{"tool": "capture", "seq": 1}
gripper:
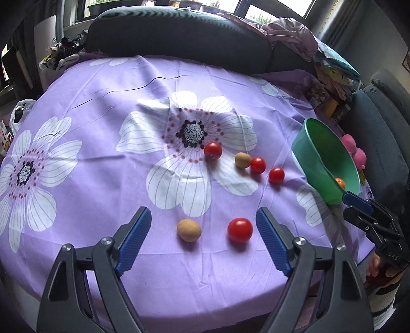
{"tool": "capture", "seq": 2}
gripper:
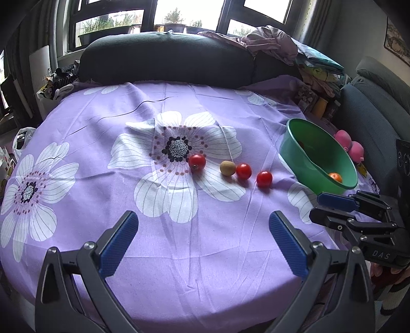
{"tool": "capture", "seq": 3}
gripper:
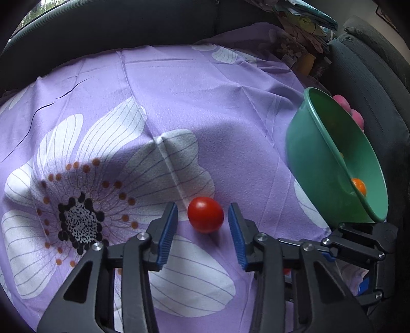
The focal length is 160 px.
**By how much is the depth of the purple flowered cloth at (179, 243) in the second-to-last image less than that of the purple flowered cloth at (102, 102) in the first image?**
6.9 centimetres.

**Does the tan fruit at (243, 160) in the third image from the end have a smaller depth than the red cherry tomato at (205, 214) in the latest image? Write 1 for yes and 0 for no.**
0

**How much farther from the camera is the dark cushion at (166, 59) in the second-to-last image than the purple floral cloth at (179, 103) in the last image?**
30.9 centimetres.

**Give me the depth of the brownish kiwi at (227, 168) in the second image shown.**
25.0 centimetres.

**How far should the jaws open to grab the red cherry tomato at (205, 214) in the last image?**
2.7 centimetres.

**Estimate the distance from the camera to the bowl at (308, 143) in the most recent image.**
12.4 centimetres.

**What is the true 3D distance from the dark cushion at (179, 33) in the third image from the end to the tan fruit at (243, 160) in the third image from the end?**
50.6 centimetres.

